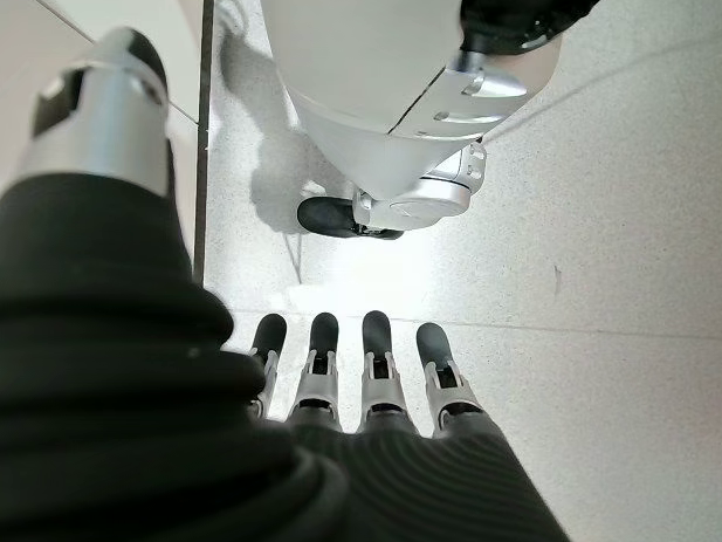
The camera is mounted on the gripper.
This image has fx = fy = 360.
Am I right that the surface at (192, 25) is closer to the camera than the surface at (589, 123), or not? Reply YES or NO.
YES
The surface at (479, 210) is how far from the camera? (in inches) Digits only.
25.5
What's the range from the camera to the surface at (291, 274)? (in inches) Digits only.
24.1
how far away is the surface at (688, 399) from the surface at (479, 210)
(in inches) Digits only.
20.4
